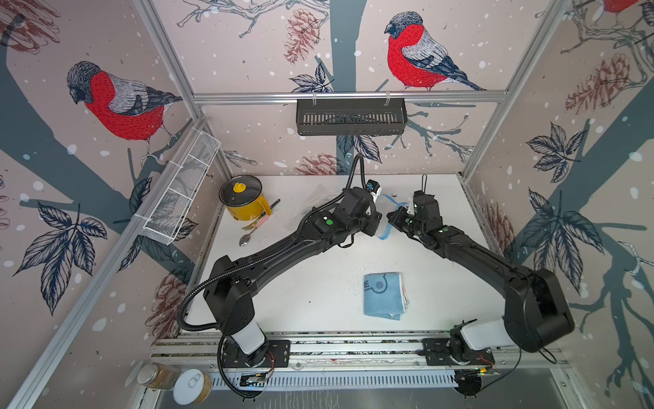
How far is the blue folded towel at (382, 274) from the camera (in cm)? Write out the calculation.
Edges: (363, 274), (400, 273)
Real size ≈ 12.8 cm
Apparent size = √((400 - 363)² + (274 - 273)²) = 37 px
Focal length ≈ 250 px
Distance from the camera = focal length · real size / apparent size = 250 · 12.8 / 37 = 86.5 cm
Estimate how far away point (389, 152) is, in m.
1.18
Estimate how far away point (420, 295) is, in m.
0.86
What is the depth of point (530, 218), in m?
0.83
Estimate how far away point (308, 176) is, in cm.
126.9
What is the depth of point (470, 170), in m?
1.22
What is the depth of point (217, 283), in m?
0.45
